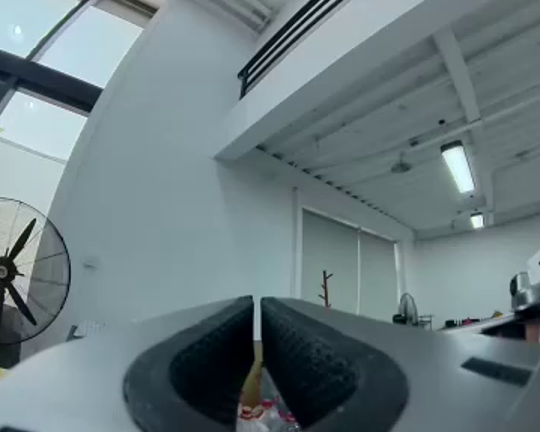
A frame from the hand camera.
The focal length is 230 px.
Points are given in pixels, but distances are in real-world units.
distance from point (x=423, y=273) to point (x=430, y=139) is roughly 3.08 meters
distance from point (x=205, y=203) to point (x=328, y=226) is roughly 1.46 meters
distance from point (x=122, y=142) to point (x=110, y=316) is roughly 1.09 meters
